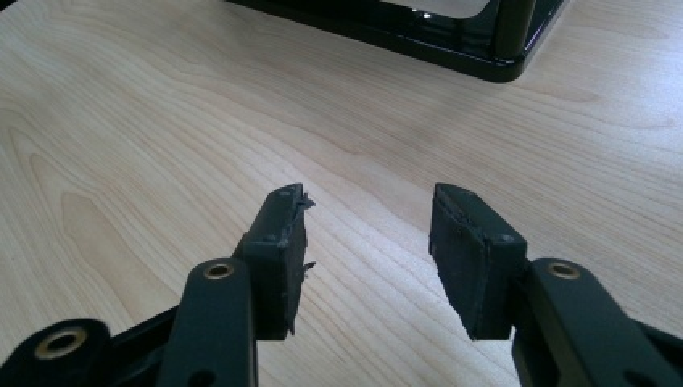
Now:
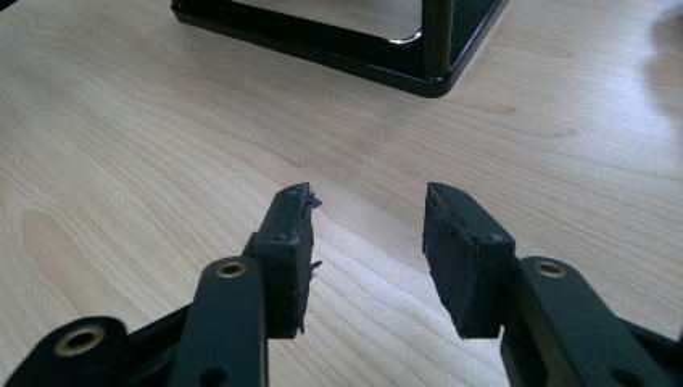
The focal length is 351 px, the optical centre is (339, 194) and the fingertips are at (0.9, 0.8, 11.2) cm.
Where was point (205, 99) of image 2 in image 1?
[248, 80]
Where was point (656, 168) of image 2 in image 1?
out of view
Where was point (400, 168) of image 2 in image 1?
[467, 159]
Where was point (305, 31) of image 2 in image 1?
[356, 8]
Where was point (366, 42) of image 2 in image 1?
[425, 20]
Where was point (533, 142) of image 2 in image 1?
[623, 134]
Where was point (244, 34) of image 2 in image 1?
[287, 11]
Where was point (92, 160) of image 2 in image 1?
[131, 142]
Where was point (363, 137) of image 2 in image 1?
[424, 124]
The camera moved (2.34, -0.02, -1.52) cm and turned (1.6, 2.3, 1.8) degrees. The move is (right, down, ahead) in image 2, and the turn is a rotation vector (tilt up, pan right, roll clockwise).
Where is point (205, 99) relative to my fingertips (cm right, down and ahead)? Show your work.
In image 1: (248, 80)
Lens distortion: small
Without the rotation = (248, 80) rotated by (-1.6, -2.3, -1.8) degrees = (230, 93)
Parallax in x = 230 − 205 = 25 px
Pixels from centre = 230 − 339 = -109 px
Depth = (focal length × move right − pixels from centre × move ahead) ÷ parallax = (351 × 2.34 − (-109) × (-1.52)) ÷ 25 = (821.34 − 165.68) ÷ 25 = 655.66 ÷ 25 = 26.2 cm
Right of the camera = (x − centre x) × depth ÷ focal length = (205 − 339) × 26.2 ÷ 351 = -10.0 cm
Down from the camera = (y − centre y) × depth ÷ focal length = (99 − 194) × 26.2 ÷ 351 = -7.1 cm
Offset = (right, down, depth) − fingertips = (-10.0, -7.1, 26.2) − (0.9, 0.8, 11.2) = (-10.9, -7.9, 15.0) cm
Between the fingers? no
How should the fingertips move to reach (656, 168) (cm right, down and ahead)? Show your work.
In image 1: out of view, so can't triangulate
Depth by eye ≈ 16.9 cm
Right of the camera = (x − centre x) × depth ÷ focal length = (656 − 339) × 16.9 ÷ 351 = 15.3 cm
Down from the camera = (y − centre y) × depth ÷ focal length = (168 − 194) × 16.9 ÷ 351 = -1.3 cm
Offset = (right, down, depth) − fingertips = (15.3, -1.3, 16.9) − (0.9, 0.8, 11.2) = (14.4, -2.1, 5.7) cm
Between the fingers? no
